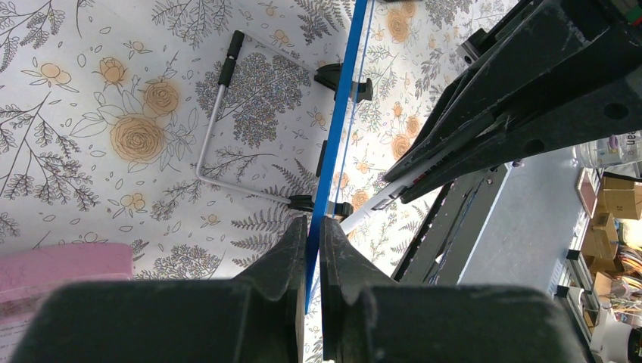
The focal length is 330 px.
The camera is 307mm above the table.
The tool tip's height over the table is 184mm.
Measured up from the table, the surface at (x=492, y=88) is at 233mm.
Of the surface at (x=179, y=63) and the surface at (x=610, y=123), the surface at (x=179, y=63) is lower.
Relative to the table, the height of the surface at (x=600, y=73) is 268mm.
